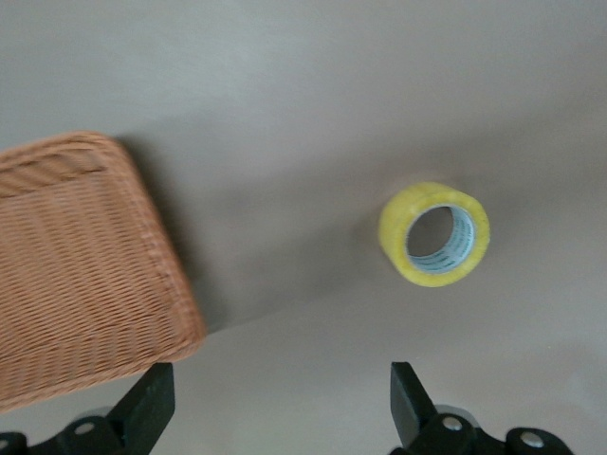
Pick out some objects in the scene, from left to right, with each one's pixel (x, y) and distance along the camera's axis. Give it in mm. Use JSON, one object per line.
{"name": "brown wicker basket", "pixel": [94, 289], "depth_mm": 411}
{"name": "yellow tape roll", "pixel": [469, 242], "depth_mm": 407}

